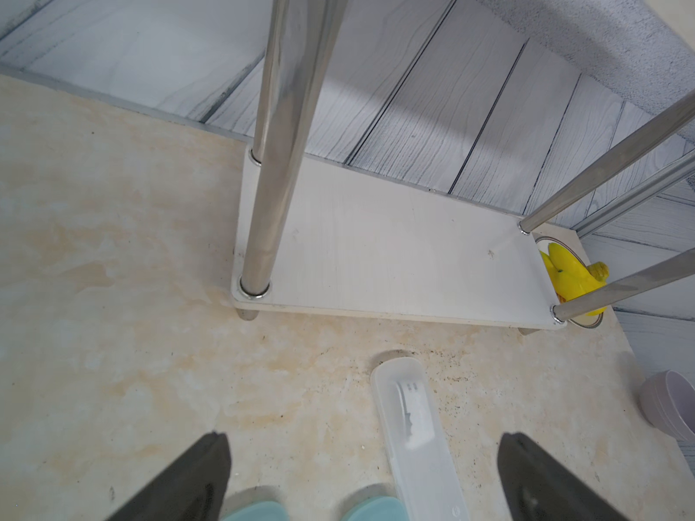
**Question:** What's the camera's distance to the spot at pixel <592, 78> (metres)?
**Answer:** 0.45 metres

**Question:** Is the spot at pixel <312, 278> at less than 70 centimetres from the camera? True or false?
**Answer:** true

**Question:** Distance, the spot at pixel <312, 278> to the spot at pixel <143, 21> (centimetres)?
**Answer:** 33 centimetres

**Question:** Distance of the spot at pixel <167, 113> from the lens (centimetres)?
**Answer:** 42 centimetres

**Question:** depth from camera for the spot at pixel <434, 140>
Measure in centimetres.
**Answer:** 51 centimetres

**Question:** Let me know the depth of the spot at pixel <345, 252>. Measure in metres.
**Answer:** 0.34 metres

